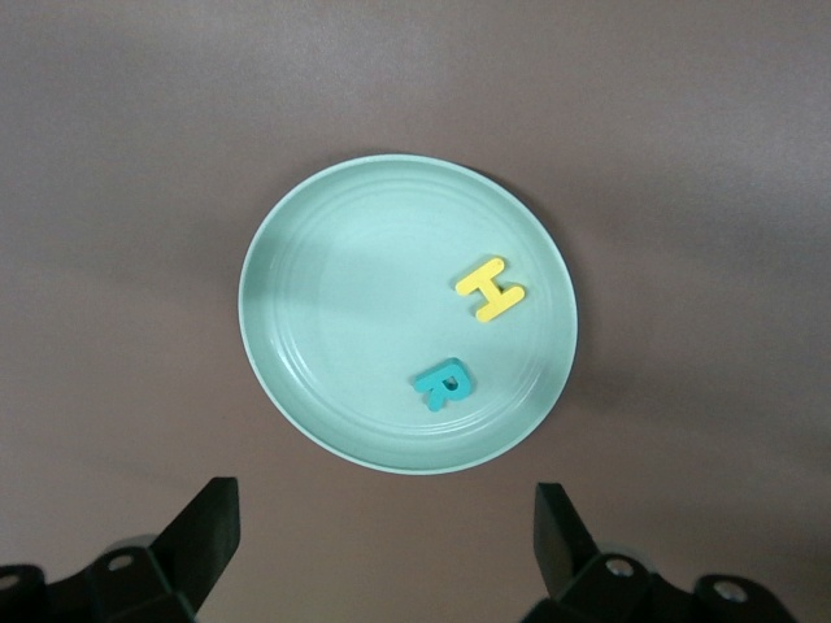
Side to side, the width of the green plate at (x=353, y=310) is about 197 millimetres.
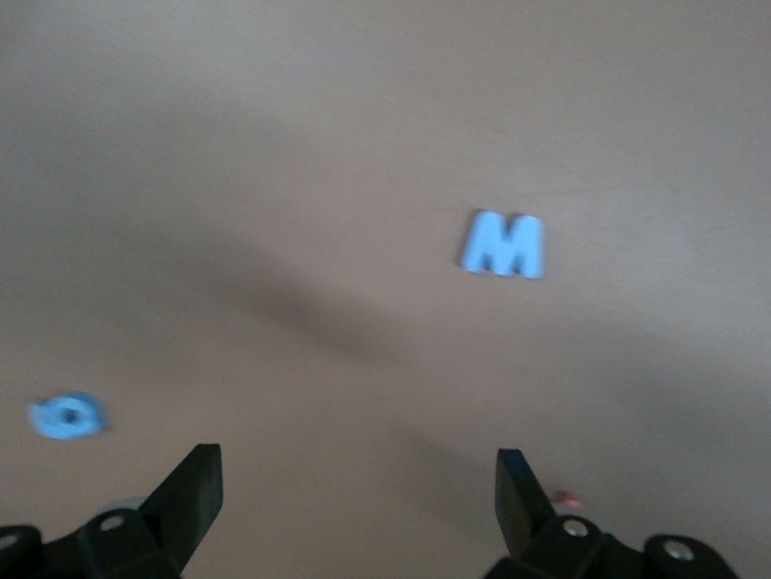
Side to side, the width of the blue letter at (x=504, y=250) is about 27 millimetres.
